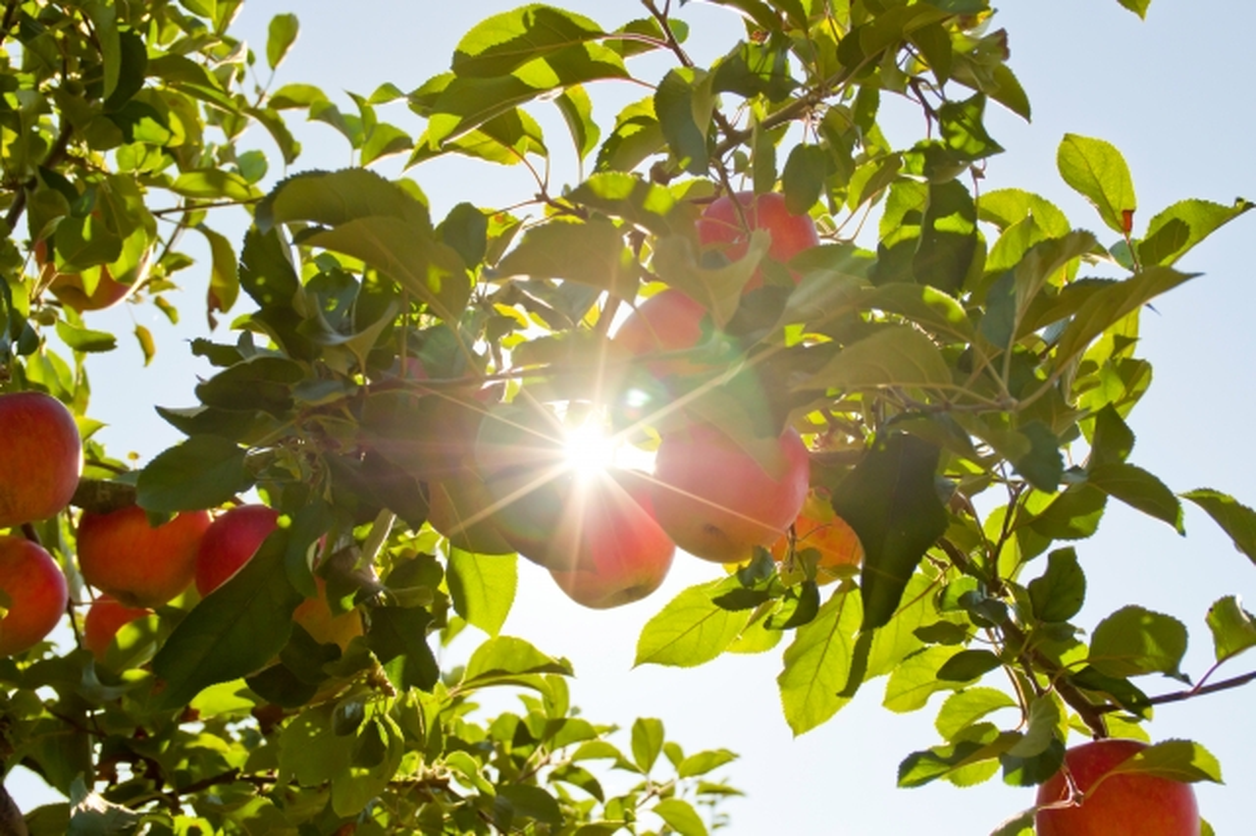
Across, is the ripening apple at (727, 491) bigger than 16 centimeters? Nope
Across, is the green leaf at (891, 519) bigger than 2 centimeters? Yep
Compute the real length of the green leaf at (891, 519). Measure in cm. 8.8 centimeters
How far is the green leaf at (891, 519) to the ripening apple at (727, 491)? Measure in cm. 9.1 centimeters
